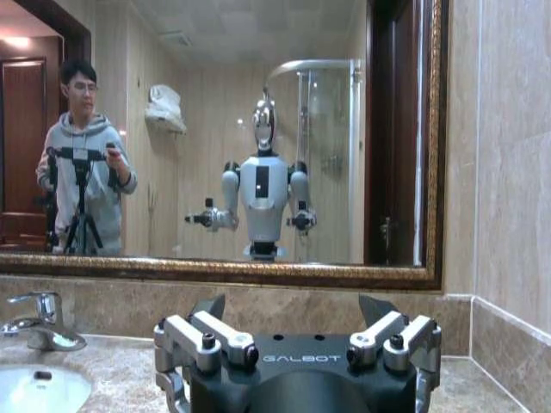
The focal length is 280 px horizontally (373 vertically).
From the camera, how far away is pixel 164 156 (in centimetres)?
265.6

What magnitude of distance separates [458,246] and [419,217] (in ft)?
0.40

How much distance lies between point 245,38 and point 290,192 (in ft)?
5.16

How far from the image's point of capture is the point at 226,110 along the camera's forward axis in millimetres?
2948

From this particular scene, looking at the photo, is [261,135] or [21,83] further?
[21,83]

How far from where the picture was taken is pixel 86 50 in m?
2.01

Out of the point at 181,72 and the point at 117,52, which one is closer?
the point at 117,52

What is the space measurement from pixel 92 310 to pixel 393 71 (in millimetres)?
1656

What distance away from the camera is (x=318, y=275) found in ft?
2.46

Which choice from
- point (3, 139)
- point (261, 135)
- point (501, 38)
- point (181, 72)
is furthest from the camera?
point (181, 72)

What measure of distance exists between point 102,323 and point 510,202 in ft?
3.55

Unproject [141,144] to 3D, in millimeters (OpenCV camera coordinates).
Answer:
(-1129, -435, 2293)

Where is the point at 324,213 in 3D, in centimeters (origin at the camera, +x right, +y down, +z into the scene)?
(40.6, -0.5, 253.3)

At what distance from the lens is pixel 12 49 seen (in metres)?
1.98

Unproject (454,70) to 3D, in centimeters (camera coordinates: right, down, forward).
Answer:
(48.0, -29.6, 76.5)

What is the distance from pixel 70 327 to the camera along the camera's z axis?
0.81 metres

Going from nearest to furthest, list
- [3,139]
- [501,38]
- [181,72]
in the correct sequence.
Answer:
[501,38] < [3,139] < [181,72]

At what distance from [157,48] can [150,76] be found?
9.80 inches

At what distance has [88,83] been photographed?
1.55 m

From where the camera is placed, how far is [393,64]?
63.07 inches

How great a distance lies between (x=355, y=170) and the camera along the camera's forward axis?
2.17 meters

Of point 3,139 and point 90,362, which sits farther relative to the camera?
point 3,139

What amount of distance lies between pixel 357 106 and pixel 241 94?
51.38 inches
